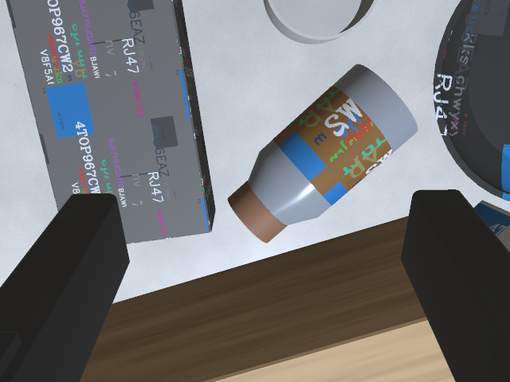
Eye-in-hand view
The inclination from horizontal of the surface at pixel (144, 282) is 0 degrees.
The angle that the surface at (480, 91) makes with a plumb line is 90 degrees.
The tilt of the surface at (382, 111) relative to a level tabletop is 5 degrees.
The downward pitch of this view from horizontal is 77 degrees.
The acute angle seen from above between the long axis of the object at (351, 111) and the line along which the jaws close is 41 degrees.
